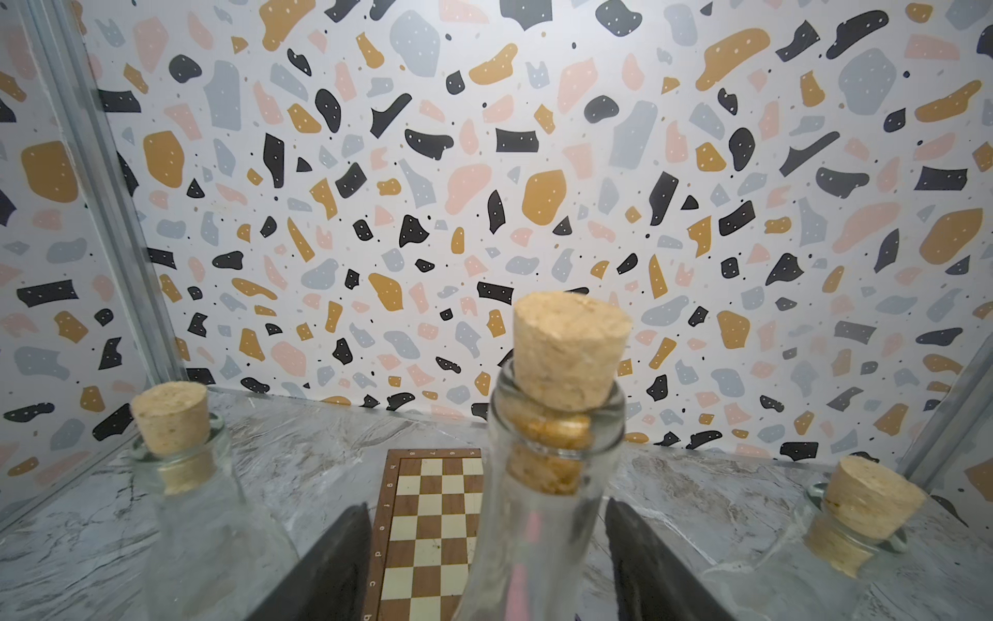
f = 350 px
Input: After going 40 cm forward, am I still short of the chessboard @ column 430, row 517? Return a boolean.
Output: False
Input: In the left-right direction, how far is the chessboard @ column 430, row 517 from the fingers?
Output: Left: 6.4 cm.
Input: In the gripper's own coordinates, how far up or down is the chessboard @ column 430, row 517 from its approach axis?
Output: Down: 25.0 cm.
